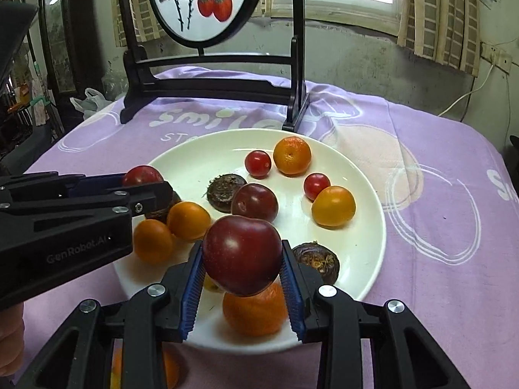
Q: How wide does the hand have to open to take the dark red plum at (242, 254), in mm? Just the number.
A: 36
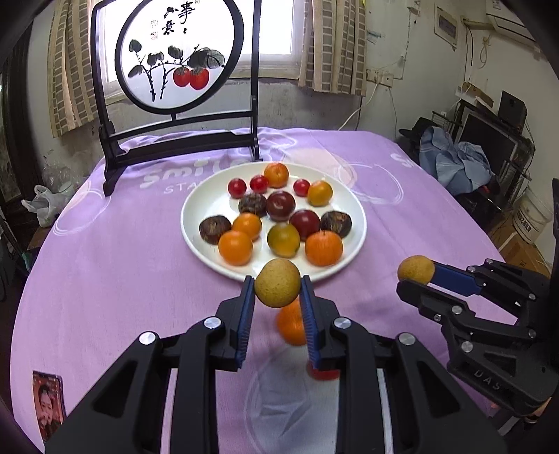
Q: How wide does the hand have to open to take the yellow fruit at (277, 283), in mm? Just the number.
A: 24
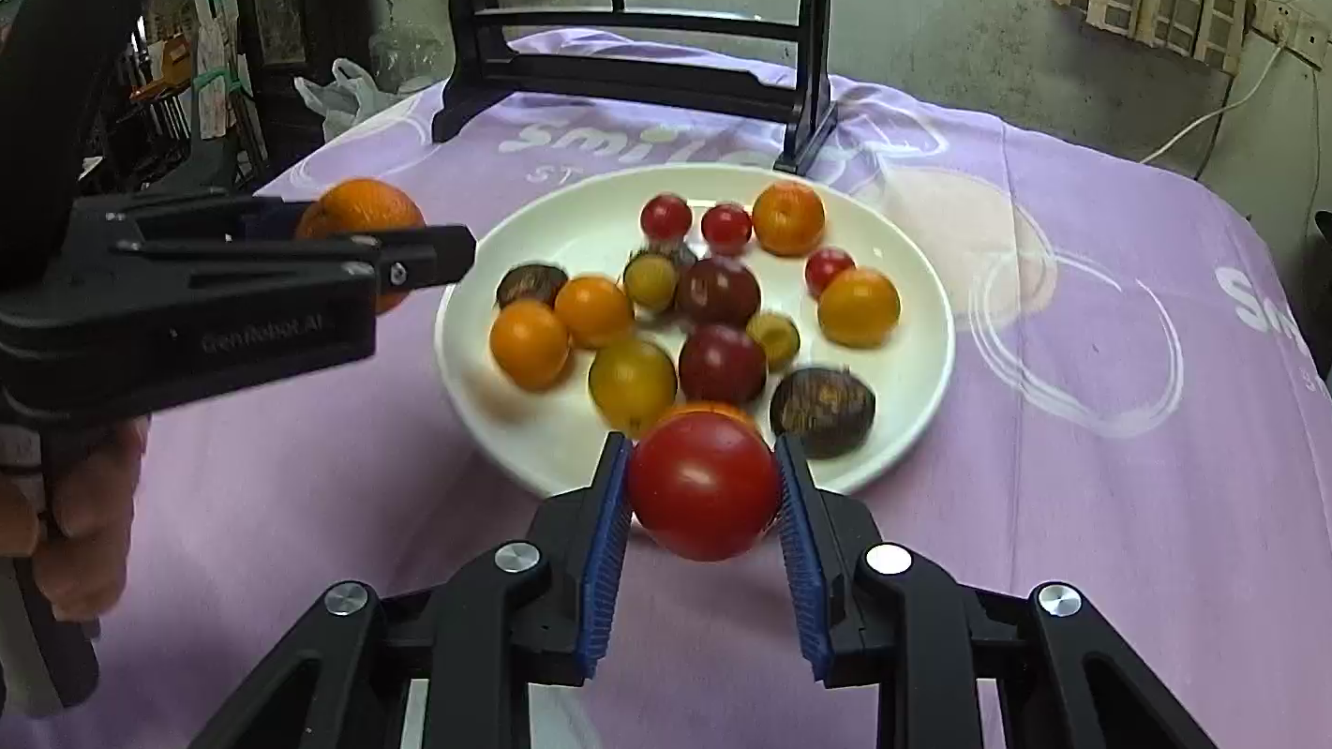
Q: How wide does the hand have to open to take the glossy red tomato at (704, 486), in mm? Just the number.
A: 28
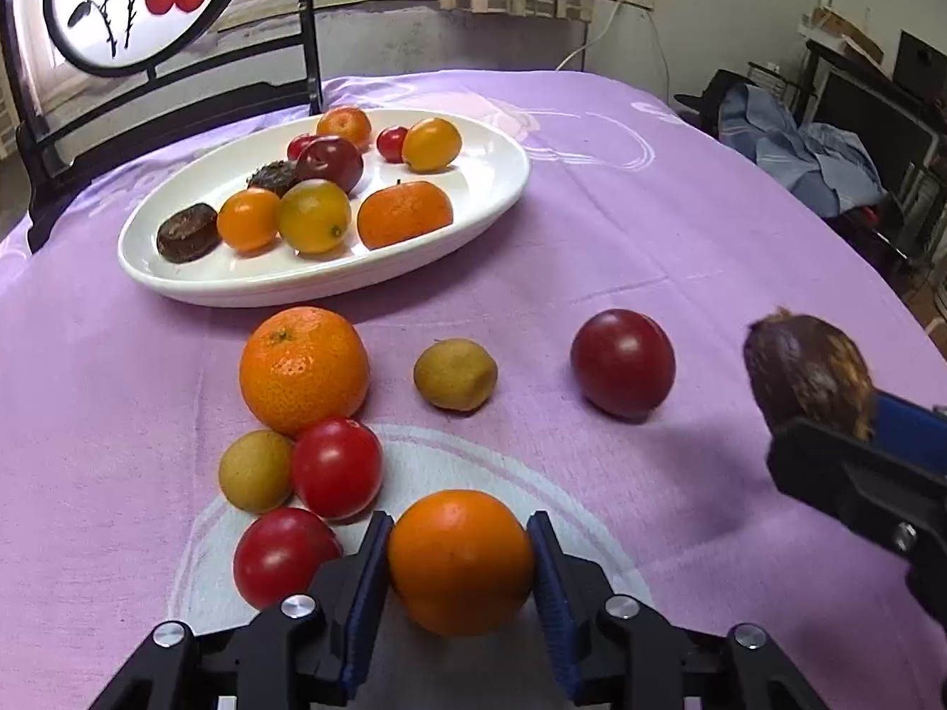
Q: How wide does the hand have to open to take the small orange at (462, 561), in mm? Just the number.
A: 35
